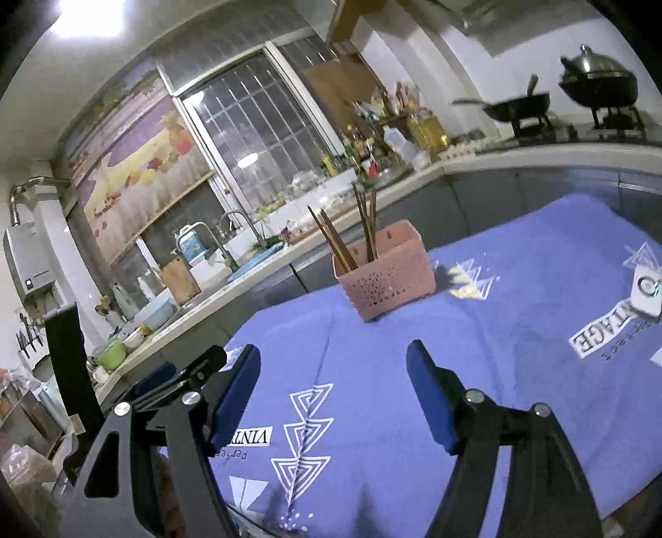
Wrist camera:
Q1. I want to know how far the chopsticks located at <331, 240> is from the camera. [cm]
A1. 51.4 centimeters

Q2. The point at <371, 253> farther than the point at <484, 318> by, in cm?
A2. 15.6 centimeters

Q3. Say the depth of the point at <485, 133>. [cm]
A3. 98.6 centimeters

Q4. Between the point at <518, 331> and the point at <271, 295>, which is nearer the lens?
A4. the point at <518, 331>

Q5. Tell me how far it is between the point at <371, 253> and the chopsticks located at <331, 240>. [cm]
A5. 9.0 centimeters

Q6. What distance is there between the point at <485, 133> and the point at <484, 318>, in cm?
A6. 121.6 centimeters

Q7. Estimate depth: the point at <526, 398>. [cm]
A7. 19.0 centimeters

